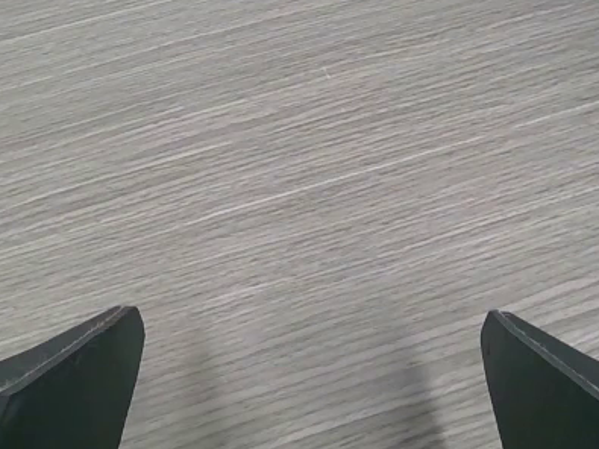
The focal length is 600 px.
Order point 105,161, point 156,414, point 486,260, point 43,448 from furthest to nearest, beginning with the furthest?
1. point 105,161
2. point 486,260
3. point 156,414
4. point 43,448

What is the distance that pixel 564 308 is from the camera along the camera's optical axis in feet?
0.664

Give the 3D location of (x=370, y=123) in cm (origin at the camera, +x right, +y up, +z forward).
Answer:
(3.0, 4.2, 25.0)

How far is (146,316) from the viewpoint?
0.689 ft

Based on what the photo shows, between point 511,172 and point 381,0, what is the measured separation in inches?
4.46

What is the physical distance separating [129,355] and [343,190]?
0.117 meters

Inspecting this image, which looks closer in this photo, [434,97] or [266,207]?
[266,207]

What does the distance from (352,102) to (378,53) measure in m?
0.032

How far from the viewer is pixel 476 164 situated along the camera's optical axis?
0.776ft

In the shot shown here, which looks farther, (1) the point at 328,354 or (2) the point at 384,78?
(2) the point at 384,78

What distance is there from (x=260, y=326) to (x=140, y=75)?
0.443ft

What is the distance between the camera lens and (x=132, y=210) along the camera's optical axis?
0.234 m

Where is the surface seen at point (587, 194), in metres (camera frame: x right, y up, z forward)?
(0.112, 0.011, 0.226)

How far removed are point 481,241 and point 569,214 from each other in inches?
1.45

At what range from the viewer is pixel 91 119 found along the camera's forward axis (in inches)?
10.22

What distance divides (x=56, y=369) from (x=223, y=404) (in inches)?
3.76

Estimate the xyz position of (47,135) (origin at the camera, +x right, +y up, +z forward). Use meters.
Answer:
(-0.107, 0.037, 0.256)

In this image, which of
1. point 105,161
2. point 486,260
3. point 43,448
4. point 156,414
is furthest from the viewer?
point 105,161

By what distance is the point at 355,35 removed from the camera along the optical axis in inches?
10.98

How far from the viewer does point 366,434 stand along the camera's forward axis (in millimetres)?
184

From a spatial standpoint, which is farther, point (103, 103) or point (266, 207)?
point (103, 103)

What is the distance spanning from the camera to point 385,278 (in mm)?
212

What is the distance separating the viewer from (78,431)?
0.368 feet
